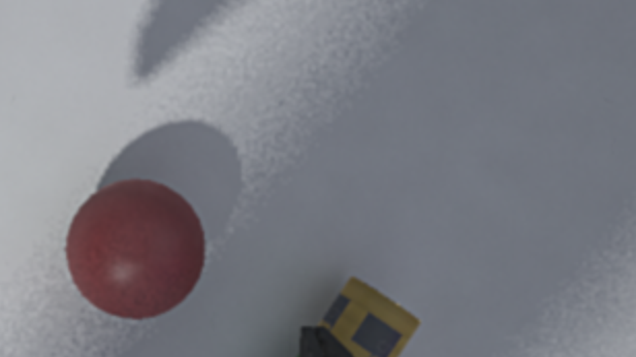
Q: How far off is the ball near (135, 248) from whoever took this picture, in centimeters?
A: 18.0 centimeters
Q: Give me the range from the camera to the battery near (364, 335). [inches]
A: 8.9 inches
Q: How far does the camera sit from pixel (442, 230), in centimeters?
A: 26.1 centimeters
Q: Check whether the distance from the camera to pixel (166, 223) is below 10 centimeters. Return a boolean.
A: False
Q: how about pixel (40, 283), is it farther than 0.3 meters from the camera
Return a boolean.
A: False
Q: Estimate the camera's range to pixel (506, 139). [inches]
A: 10.5 inches
